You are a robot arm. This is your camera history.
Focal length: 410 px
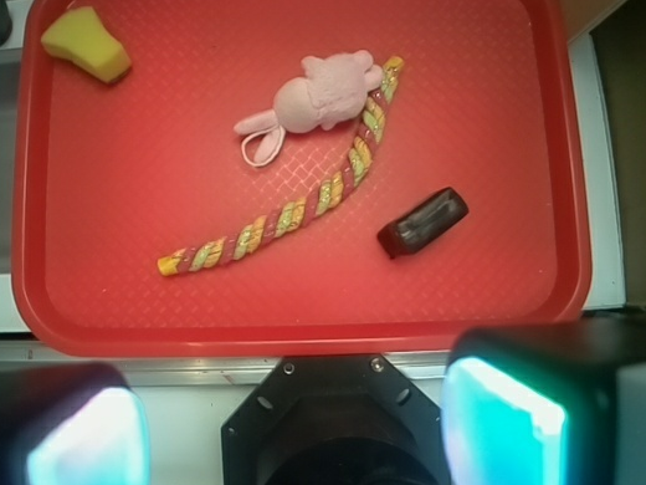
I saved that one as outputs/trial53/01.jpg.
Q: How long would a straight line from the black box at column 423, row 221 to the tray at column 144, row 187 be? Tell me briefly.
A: About 19.6 cm.
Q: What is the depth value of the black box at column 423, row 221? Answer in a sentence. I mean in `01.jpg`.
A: It's about 25.9 cm away.
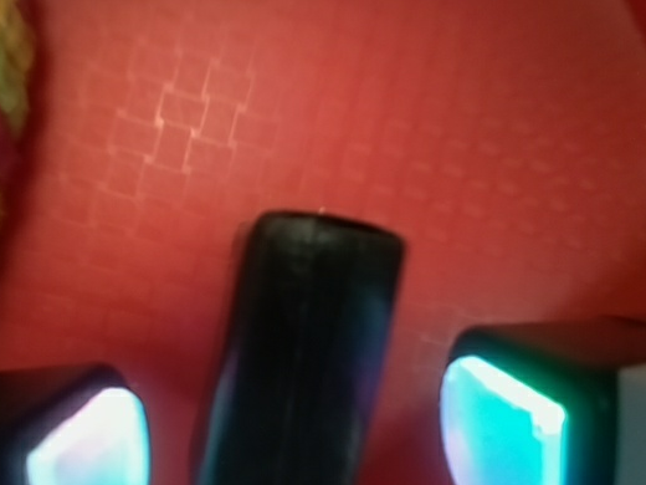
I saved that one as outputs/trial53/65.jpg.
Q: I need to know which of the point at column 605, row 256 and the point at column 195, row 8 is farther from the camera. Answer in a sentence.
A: The point at column 605, row 256, it's more distant.
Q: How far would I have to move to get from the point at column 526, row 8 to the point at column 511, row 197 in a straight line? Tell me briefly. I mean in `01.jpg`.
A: Just about 15.6 cm.
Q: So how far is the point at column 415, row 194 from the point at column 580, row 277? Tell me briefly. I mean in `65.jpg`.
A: Looks like 5.4 cm.
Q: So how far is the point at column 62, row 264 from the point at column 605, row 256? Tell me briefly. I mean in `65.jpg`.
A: 13.8 cm or so.
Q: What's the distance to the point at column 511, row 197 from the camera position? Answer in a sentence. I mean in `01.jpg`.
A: Its depth is about 30.6 cm.
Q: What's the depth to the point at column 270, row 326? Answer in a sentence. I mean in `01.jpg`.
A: The depth is 28.7 cm.
